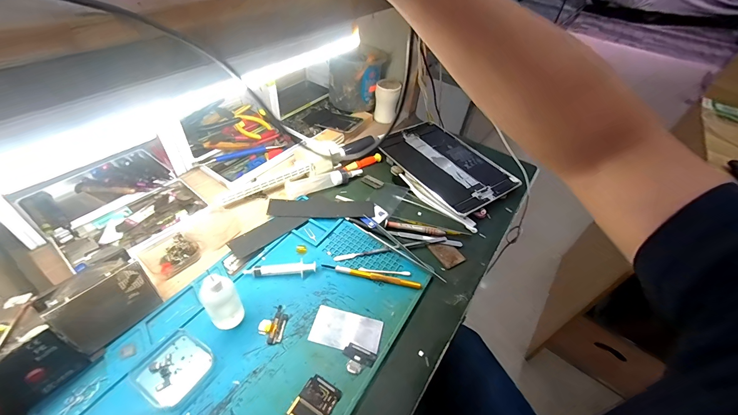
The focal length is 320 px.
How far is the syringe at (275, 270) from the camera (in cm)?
42.1
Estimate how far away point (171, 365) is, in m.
0.326
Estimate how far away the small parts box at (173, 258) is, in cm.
42.1
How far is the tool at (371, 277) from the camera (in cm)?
43.1
